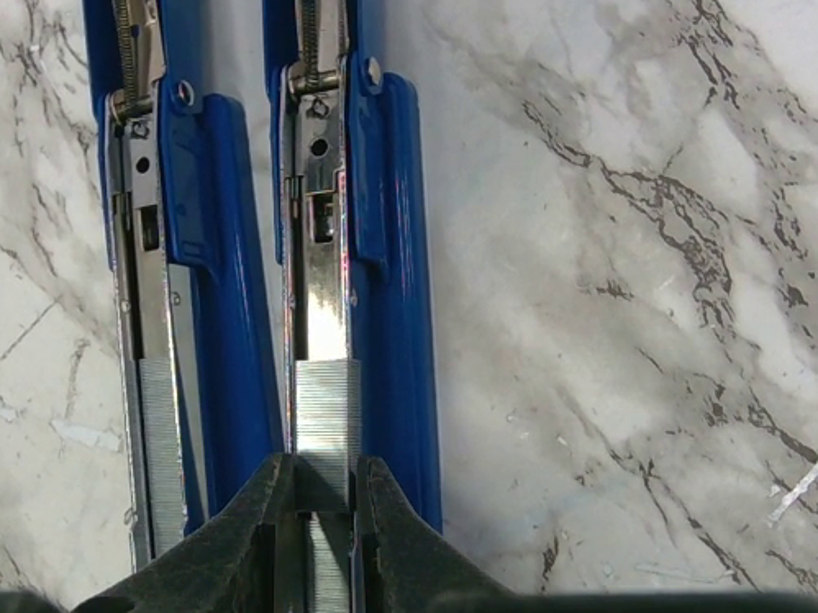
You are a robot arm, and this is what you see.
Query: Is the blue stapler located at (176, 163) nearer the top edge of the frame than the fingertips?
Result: Yes.
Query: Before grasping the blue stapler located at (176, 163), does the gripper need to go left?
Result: Yes.
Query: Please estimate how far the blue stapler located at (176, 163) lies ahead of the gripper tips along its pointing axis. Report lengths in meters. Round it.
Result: 0.07 m.
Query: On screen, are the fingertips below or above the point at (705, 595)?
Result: Above.
